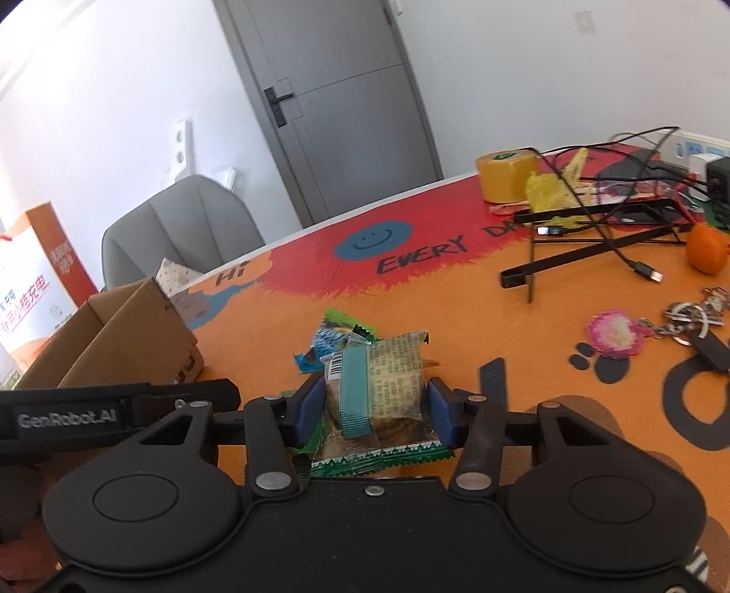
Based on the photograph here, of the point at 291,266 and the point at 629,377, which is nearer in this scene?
the point at 629,377

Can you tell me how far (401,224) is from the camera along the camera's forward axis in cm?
41.5

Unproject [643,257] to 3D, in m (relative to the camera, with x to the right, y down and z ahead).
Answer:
(0.229, -0.037, 0.223)

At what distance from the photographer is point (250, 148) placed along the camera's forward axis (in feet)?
5.389

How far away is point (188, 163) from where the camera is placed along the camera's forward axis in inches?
61.02

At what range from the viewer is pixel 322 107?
1608 mm

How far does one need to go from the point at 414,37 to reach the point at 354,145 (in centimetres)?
69.7

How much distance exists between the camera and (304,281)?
0.372 meters

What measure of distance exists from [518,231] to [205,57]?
6.247 feet

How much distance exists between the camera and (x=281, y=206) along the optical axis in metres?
1.847

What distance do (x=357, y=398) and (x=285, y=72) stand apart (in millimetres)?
1888

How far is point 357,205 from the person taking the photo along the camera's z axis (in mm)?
1933

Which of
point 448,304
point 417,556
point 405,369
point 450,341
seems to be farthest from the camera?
point 448,304

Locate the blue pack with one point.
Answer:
[326, 342]

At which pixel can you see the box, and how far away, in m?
(119, 347), 0.200 m

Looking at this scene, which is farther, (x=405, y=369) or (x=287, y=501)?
(x=405, y=369)

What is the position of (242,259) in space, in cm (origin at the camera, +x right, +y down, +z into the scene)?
(-20.7, -6.4, 50.7)

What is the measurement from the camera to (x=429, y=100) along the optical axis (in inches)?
61.58

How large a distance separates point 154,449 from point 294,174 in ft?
6.241
